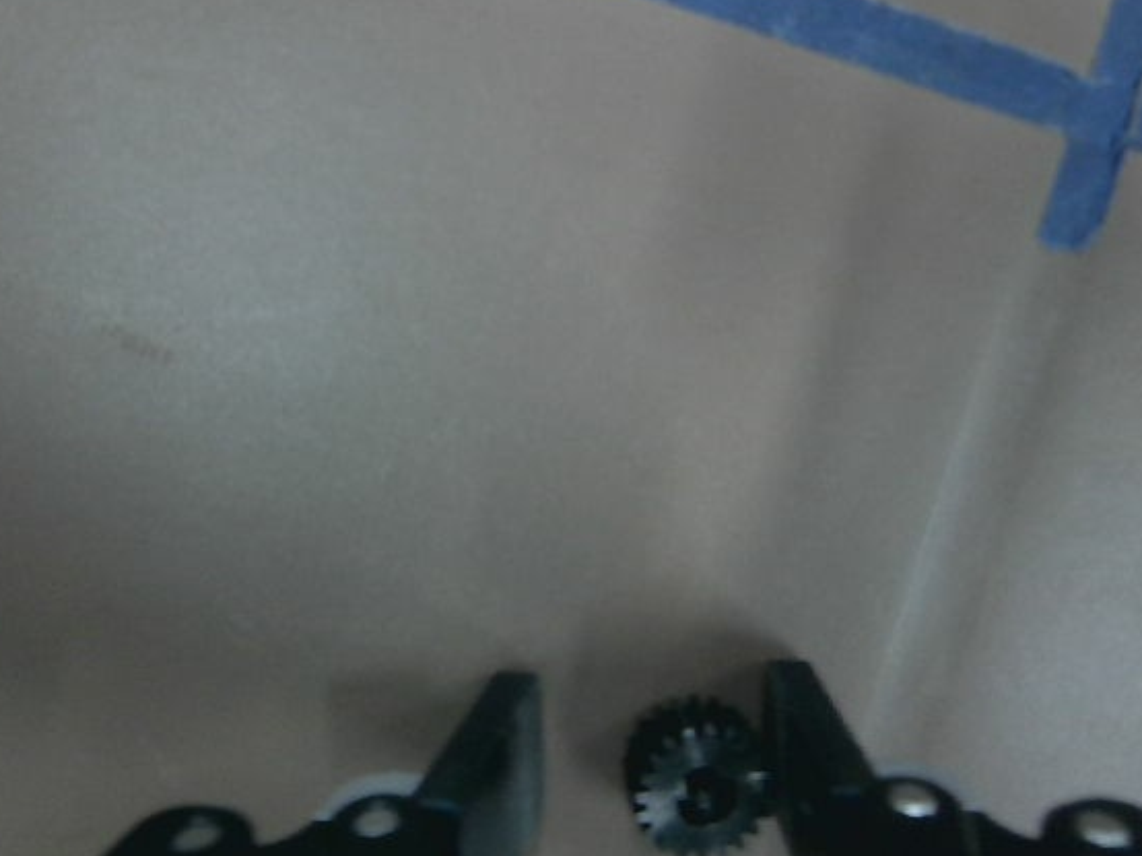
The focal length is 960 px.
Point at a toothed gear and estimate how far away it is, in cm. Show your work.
Pixel: (693, 751)
Opposite edges: (630, 790), (760, 765)
Size in the image = √((760 - 630)² + (790 - 765)²) = 132 px
True size ≈ 2.0 cm
Depth = focal length × true size / size in the image = 960 × 2.0 / 132 = 14.5 cm
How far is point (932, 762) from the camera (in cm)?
12.2
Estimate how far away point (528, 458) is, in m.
0.147
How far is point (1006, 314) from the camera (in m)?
0.150
